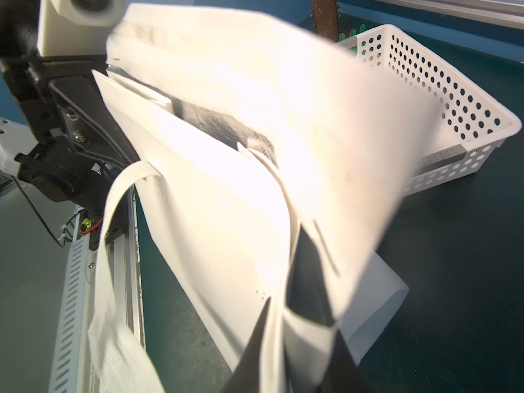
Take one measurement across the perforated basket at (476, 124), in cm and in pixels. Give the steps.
Physical size ≈ 23.8 cm
Edges: (407, 34), (469, 173)
Apparent size = √((469 − 407)² + (173 − 34)²) = 152 px
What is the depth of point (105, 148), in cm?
16.7
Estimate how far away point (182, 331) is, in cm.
29.7
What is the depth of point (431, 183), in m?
0.294
